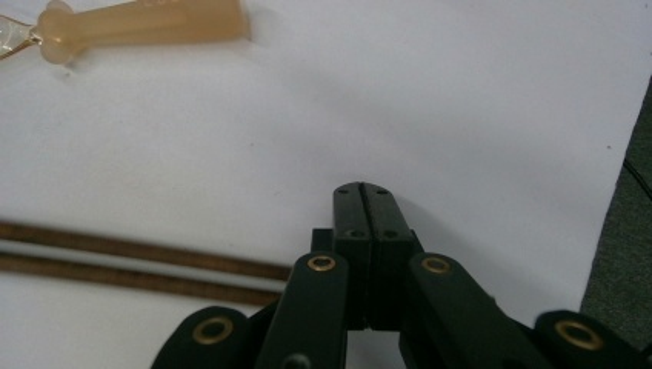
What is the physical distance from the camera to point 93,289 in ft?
0.340

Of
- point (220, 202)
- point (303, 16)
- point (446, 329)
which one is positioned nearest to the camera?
point (446, 329)

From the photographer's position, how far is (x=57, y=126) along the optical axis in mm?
125

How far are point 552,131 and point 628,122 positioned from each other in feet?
0.099

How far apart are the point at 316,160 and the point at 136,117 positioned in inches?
2.79

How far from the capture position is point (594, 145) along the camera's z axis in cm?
12.8

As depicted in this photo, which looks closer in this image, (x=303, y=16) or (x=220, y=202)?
(x=220, y=202)

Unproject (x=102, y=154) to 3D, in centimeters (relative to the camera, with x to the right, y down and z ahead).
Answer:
(-8.2, -1.1, 12.2)

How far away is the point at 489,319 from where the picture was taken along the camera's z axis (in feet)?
0.175

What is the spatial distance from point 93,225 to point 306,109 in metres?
0.085

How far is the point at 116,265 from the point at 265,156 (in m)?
0.060

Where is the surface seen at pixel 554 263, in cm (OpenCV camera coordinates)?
(8.6, 3.0, 12.4)

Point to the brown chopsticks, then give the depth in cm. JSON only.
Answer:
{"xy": [131, 277], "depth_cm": 9.7}

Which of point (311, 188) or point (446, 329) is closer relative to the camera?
point (446, 329)

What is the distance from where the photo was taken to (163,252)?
102 mm

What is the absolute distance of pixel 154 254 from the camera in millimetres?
101

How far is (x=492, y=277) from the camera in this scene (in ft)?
0.351

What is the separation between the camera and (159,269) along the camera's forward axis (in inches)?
3.81
